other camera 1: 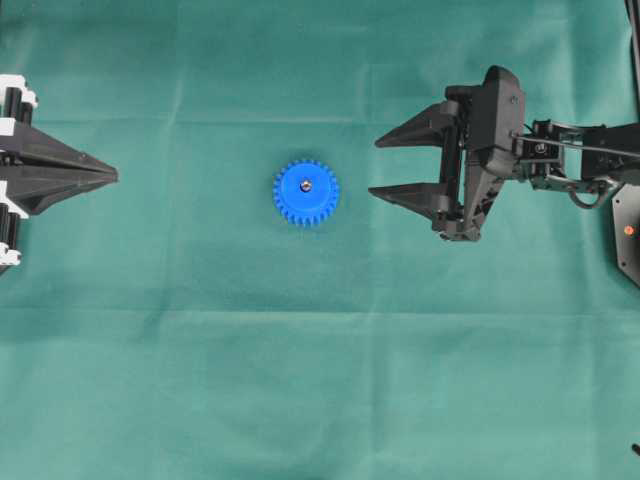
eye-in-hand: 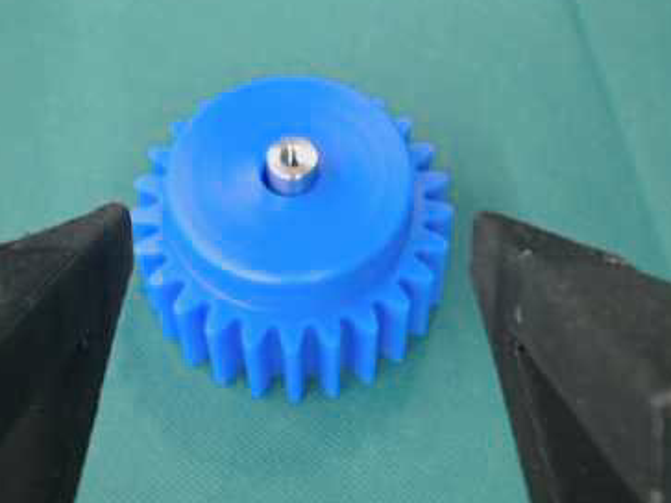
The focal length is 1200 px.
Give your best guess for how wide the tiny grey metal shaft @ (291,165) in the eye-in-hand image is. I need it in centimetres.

Probably around 1.3 cm.

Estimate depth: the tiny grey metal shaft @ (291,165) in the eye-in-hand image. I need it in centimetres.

That's 28.1 cm.

